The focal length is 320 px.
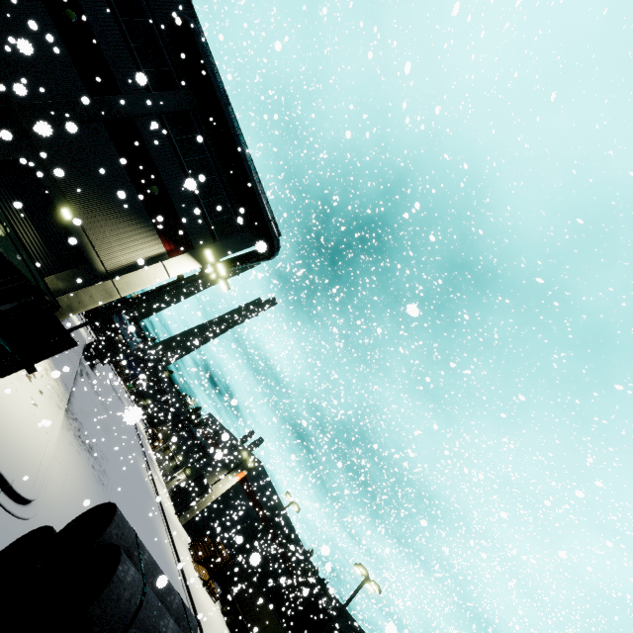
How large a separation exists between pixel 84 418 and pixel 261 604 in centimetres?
2638

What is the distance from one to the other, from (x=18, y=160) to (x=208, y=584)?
34.4 metres

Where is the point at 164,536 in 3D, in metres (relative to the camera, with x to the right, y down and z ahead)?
(-12.19, 17.68, 25.42)

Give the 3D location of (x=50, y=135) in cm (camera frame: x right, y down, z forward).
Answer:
(-1205, -819, 1437)

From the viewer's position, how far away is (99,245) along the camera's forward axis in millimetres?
15531

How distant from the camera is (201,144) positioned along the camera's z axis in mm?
18203

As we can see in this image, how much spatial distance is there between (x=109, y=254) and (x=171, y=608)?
15.9 m

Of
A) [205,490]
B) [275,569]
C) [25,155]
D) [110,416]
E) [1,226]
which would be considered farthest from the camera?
[275,569]

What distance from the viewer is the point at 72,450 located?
1579cm

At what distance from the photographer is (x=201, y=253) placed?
18.1 metres

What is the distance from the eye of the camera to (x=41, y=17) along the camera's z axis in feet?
46.1

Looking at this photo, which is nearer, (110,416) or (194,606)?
(194,606)

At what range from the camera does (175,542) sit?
2647 centimetres

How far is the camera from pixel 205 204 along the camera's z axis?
18438 millimetres

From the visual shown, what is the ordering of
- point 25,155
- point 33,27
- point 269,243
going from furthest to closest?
1. point 269,243
2. point 25,155
3. point 33,27

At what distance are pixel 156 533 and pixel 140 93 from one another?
2843cm

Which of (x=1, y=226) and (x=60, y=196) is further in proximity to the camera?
(x=60, y=196)

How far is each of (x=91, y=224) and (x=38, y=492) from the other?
38.1 ft

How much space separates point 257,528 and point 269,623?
12337mm

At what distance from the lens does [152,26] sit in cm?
1656

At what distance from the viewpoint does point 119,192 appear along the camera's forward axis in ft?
18.2

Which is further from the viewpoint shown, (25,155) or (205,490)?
(205,490)

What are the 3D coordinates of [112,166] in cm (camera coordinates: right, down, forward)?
(-1015, -745, 1573)
